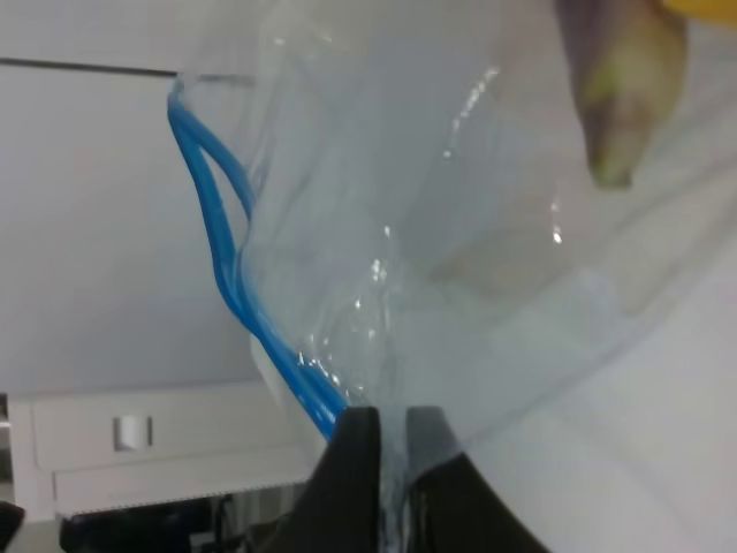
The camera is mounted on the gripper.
(1) I'd like to know the distance between the spot at [637, 379] and the spot at [650, 444].
a. 3.3in b. 0.9in c. 6.4in d. 1.7in
Solution: b
(2) Looking at this photo, what's the depth of the spot at [637, 379]?
a. 9.6in b. 24.1in c. 38.2in d. 15.3in
Solution: a
(3) Tell me how far into the scene the spot at [646, 509] sits, measured from the camera.
a. 66.1in b. 34.6in c. 18.1in d. 9.5in
Solution: d
